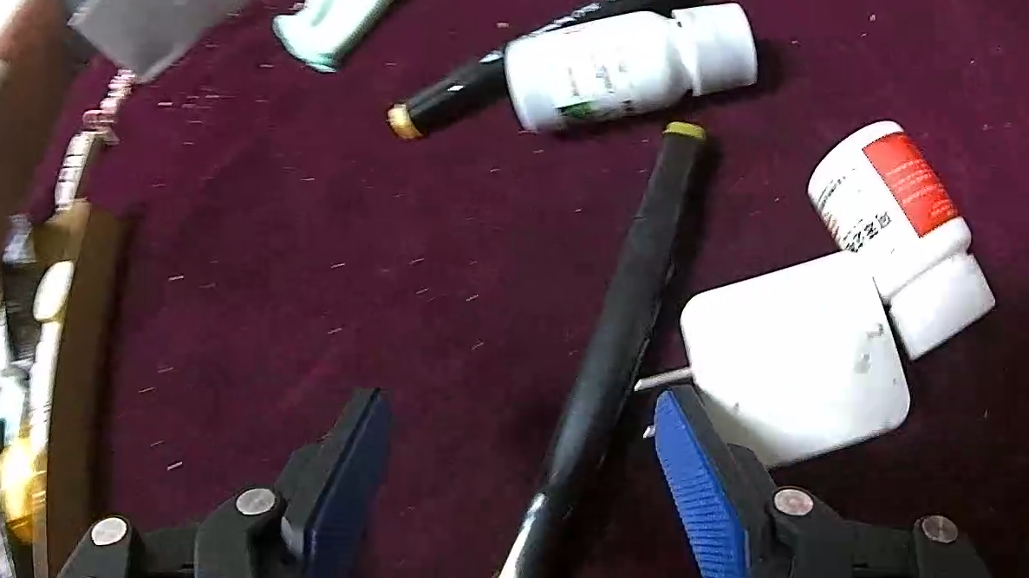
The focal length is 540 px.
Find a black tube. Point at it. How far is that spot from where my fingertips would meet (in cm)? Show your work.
Where the fingertips would meet: at (523, 411), depth ≈ 12.9 cm
Black tube: at (621, 337), depth ≈ 13.5 cm
Ahead = object depth - fingertip depth = 13.5 - 12.9 = 0.6 cm
Right of the fingertips ≈ 2.5 cm
Down from the fingertips ≈ -1.8 cm
Total distance = √(ahead² + right² + down²) = √(0.6² + 2.5² + (-1.8)²) = 3.1 cm
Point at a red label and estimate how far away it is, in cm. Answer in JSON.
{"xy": [895, 157], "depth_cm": 10.4}
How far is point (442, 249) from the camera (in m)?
0.181
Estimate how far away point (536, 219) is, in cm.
17.3
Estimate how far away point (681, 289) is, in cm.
14.7
